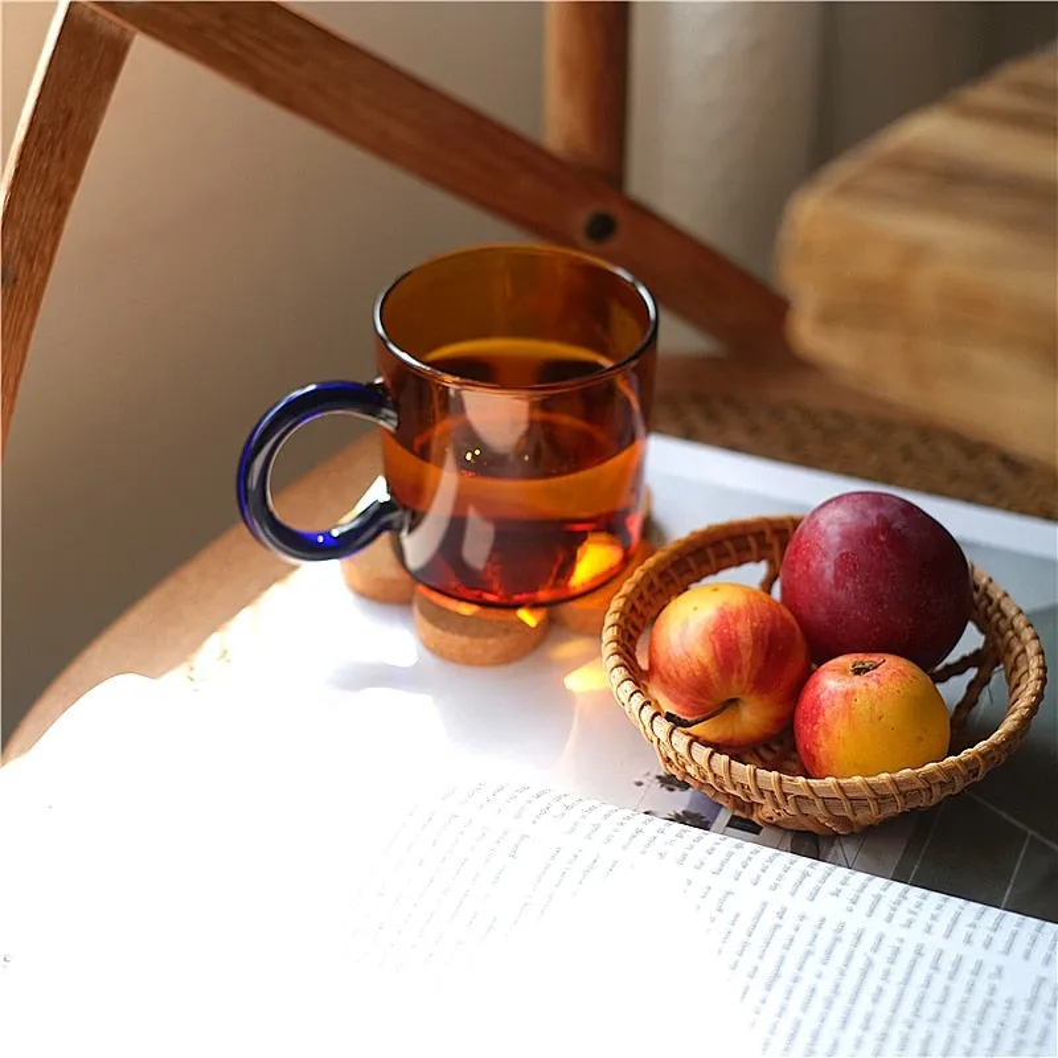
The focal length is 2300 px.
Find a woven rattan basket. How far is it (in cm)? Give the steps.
Pixel: (778, 759)
Opposite edges: (603, 648), (1020, 739)
Span in pixels = sqrt((1020 - 603)^2 + (739 - 648)^2) = 427 px
Actual span ≈ 11.5 cm
Depth = focal length * actual span / span in pixels = 2300 * 11.5 / 427 = 61.9 cm
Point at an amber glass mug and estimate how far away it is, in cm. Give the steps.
Pixel: (492, 427)
Opposite edges: (290, 558), (651, 300)
Span in pixels = sqrt((651 - 290)^2 + (558 - 300)^2) = 444 px
Actual span ≈ 13.2 cm
Depth = focal length * actual span / span in pixels = 2300 * 13.2 / 444 = 68.4 cm
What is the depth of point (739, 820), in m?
0.639
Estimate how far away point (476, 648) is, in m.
0.695
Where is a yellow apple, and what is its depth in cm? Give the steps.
Pixel: (869, 717)
Opposite edges: (794, 724), (947, 710)
Span in pixels = sqrt((947 - 794)^2 + (724 - 710)^2) = 154 px
Actual span ≈ 4.1 cm
Depth = focal length * actual span / span in pixels = 2300 * 4.1 / 154 = 61.2 cm
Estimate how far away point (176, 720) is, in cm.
63.7
